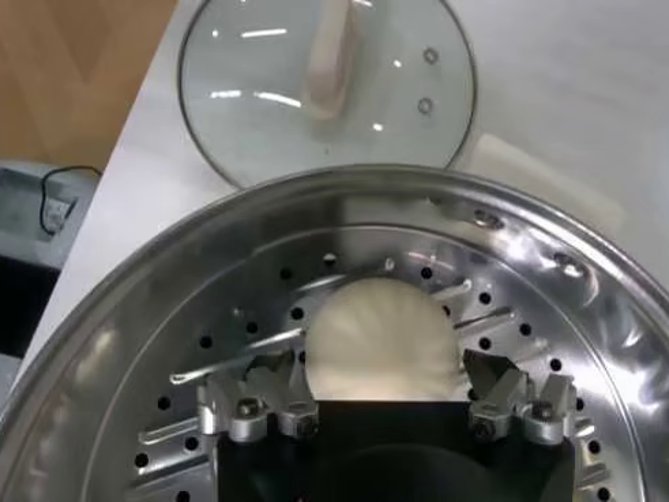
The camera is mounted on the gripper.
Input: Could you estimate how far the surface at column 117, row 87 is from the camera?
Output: Maybe 127 cm.
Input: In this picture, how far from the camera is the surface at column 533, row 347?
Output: Maybe 25 cm.
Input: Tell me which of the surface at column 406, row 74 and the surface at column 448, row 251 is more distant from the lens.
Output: the surface at column 406, row 74
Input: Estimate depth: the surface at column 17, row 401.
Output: 17 cm, roughly.
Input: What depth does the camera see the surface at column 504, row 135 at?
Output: The camera is 43 cm from the surface at column 504, row 135.
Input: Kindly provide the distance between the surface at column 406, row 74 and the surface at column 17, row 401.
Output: Just about 39 cm.
